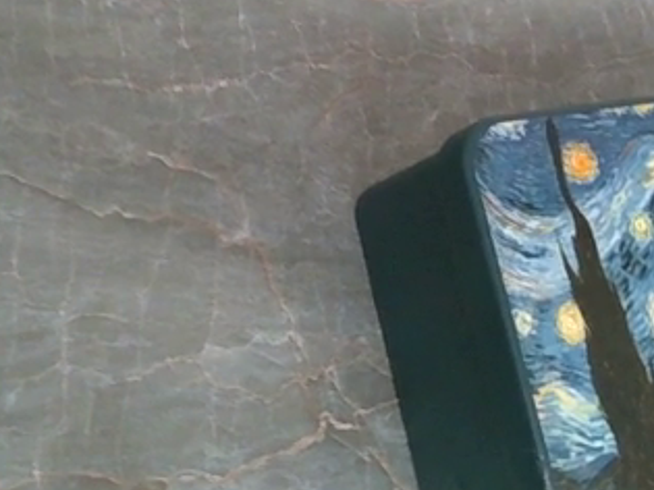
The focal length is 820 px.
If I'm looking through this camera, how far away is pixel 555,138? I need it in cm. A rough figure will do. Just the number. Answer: 24
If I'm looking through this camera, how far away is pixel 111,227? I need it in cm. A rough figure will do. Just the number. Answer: 25
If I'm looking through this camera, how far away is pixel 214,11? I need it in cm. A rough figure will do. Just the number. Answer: 28
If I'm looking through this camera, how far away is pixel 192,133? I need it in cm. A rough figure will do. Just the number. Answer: 27
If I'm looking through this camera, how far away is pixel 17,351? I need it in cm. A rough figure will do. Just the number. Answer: 24
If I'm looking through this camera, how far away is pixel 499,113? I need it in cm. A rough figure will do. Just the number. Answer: 32
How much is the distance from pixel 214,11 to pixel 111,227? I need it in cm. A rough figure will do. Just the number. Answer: 9
